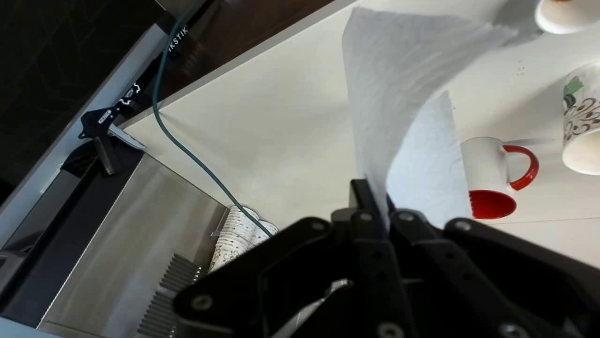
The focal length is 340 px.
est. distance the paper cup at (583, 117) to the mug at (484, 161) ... 16 cm
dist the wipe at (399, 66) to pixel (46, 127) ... 327 cm
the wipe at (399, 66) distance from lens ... 15 cm
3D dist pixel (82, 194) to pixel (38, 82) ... 203 cm
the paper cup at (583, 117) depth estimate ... 38 cm
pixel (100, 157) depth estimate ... 81 cm
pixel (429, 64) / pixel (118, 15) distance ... 195 cm
